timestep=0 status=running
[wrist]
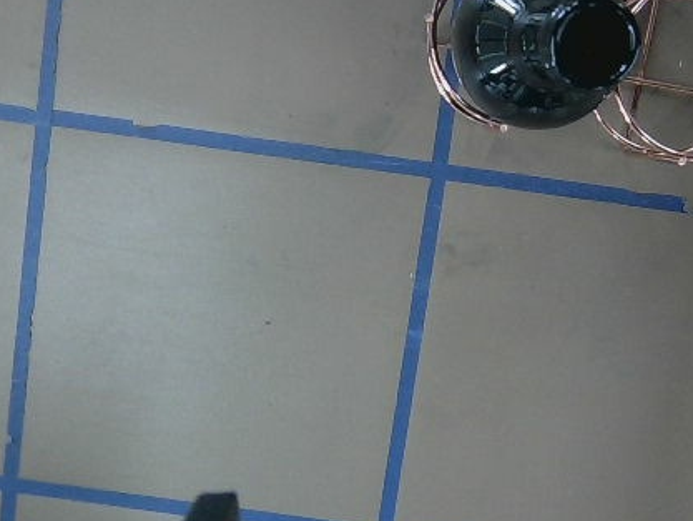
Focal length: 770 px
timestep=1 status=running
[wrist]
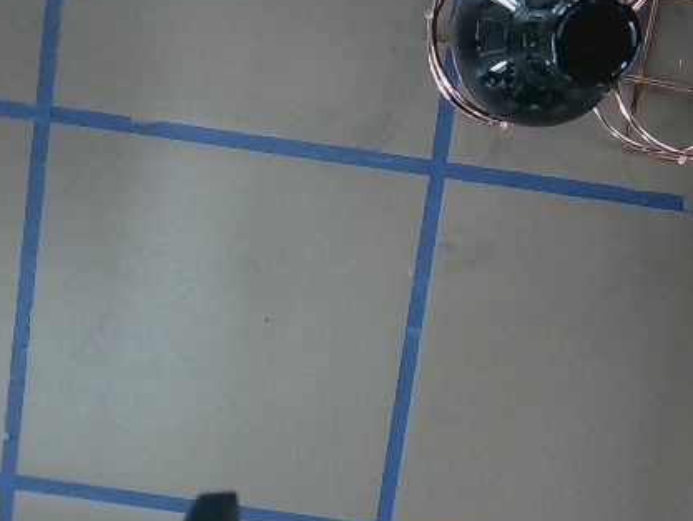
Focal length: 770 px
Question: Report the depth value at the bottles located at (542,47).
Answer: 8.7 inches

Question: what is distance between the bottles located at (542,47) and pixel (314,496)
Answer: 14.6 inches

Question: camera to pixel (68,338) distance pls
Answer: 20.0 inches

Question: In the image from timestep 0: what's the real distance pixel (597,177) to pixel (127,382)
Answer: 12.7 inches

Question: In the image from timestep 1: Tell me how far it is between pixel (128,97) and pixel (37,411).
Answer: 8.3 inches

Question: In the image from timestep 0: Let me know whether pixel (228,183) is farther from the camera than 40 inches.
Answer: No

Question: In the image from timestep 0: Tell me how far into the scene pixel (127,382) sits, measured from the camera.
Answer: 20.1 inches

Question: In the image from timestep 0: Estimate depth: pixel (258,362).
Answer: 19.7 inches

